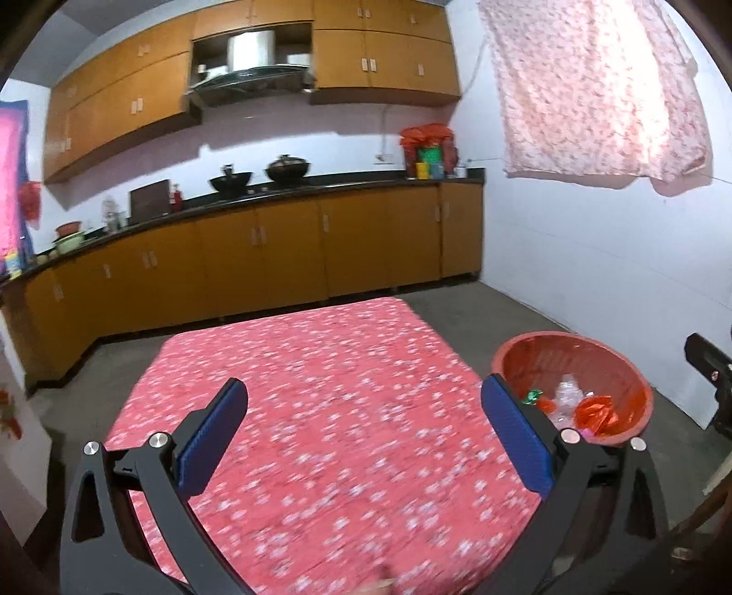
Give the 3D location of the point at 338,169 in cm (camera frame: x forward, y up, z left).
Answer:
(204.7, 100.8, 21.3)

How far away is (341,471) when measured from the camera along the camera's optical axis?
0.797ft

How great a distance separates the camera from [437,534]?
0.550 feet

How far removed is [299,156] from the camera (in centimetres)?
193.4

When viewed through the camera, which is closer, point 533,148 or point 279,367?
point 279,367

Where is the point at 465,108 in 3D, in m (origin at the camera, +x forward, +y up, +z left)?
(1.717, 1.458, -0.770)

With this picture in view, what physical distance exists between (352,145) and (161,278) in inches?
67.32

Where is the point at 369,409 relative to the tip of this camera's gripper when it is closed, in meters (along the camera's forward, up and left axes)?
(0.195, -0.101, -0.006)

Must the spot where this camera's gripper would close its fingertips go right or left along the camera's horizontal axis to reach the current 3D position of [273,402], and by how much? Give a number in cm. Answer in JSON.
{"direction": "left", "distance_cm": 12.2}

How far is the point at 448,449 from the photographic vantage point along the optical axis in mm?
255

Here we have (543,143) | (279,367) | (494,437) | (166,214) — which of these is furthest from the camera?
(166,214)

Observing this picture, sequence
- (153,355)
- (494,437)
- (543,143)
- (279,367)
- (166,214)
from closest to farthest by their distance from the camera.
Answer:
1. (494,437)
2. (279,367)
3. (543,143)
4. (153,355)
5. (166,214)

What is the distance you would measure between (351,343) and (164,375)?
1.148 ft

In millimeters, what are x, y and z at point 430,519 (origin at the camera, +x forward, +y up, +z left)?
(183, -190, -56)

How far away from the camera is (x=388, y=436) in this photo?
0.284m

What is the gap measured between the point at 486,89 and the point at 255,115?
171.9cm

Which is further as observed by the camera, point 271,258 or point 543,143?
point 271,258

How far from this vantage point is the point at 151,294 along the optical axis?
146.3cm

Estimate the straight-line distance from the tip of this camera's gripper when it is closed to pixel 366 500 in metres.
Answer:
0.169

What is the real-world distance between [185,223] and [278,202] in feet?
1.956

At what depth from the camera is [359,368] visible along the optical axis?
0.409 m

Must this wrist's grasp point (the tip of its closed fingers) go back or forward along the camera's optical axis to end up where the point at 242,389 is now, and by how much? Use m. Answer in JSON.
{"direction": "back", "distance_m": 0.027}

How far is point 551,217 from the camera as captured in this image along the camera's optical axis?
1.275 meters

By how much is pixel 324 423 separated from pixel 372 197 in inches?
60.98

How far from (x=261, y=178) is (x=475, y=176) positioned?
1.607 metres

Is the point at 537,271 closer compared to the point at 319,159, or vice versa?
the point at 537,271

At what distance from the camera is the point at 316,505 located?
20.5 cm
